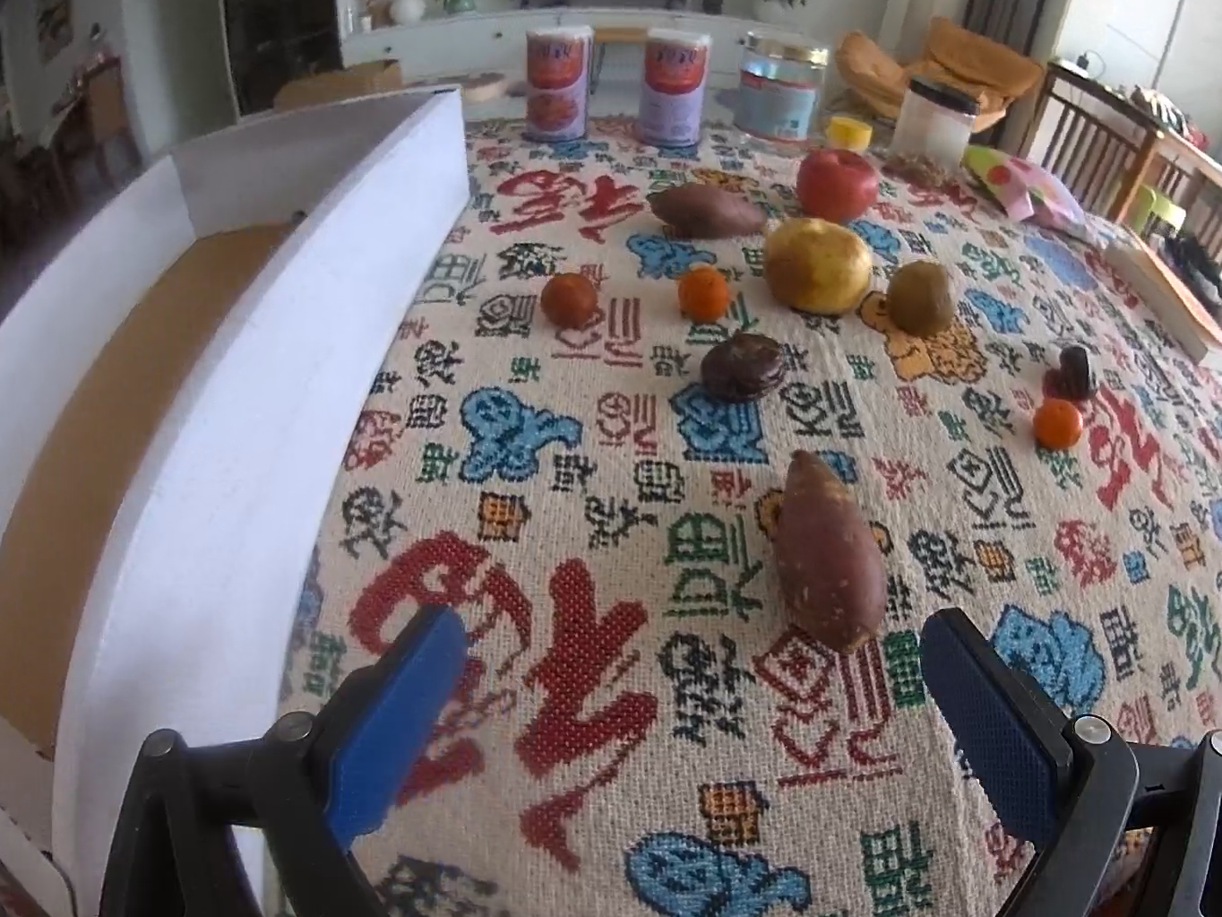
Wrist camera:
Should the camera swing right or left to carry the white open cardboard box seen at (x=249, y=361) away from the centre of the view? Return JSON.
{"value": "right"}

To bring the camera into contact with one of the sweet potato or the kiwi, which needs more travel? Return JSON.
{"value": "the kiwi"}

Is the white open cardboard box seen at (x=249, y=361)'s pixel x-coordinate greater than half the image width? Return JSON.
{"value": "no"}

Comparing closeness to the camera, which of these claims is accurate: the red apple seen at (x=838, y=182) is nearer or the dark date is nearer? Return JSON.
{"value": "the dark date is nearer"}

If you cut the picture in two and binned the half without the sweet potato, which half, left or right, did you bin? Return JSON.
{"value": "left"}

